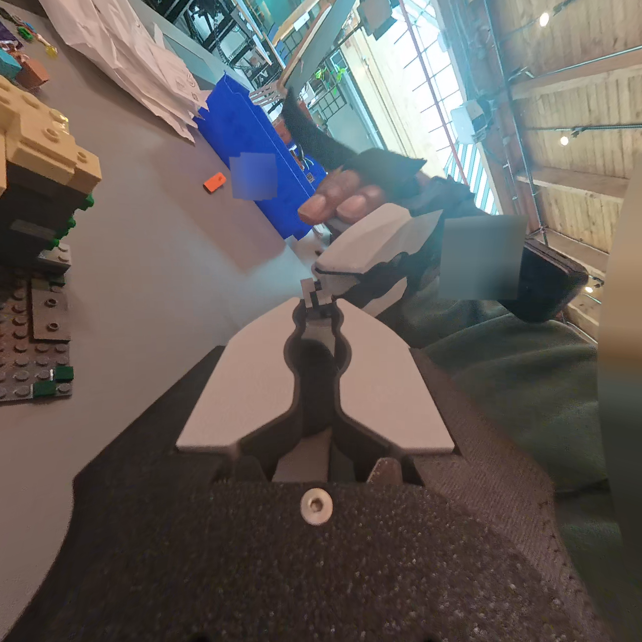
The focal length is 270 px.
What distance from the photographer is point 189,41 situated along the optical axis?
784mm

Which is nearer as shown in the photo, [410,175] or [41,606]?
[41,606]

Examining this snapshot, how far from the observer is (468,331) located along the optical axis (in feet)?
1.225

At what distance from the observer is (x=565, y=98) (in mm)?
3243

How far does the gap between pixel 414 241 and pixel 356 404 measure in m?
0.120

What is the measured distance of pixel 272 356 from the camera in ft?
0.293

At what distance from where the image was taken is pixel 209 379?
0.080 m

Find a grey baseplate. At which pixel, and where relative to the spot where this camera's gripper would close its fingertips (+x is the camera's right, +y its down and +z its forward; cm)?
(31, 350), offset (-15.6, 2.6, 0.3)

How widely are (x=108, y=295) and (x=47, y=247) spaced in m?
0.052

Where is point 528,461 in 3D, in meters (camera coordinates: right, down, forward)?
(0.195, 0.132, 0.253)

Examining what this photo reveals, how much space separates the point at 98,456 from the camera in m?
0.144

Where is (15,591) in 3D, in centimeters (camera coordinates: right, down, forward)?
(-12.4, 11.0, 10.9)

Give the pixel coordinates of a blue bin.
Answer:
[250, 139]

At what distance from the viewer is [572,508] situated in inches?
8.98

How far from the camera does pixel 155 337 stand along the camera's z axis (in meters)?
0.217

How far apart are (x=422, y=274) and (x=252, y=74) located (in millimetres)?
5995

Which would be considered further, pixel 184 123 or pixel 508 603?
pixel 184 123

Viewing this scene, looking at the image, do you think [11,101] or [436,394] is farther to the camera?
[11,101]

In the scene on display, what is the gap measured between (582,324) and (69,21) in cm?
635.0
